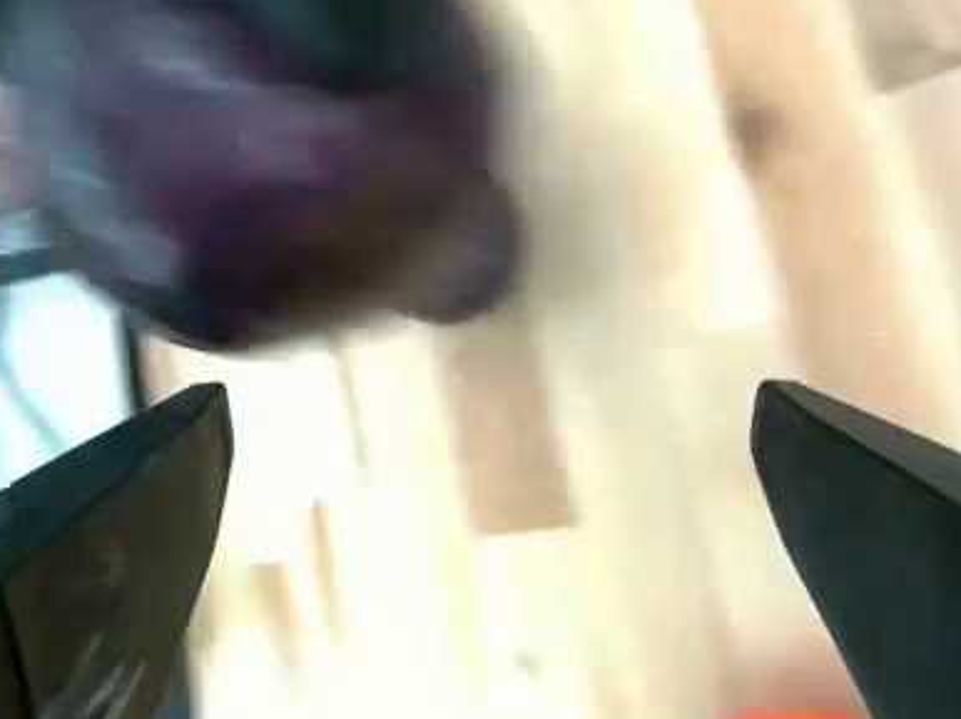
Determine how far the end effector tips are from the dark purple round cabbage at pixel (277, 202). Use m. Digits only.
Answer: 0.046
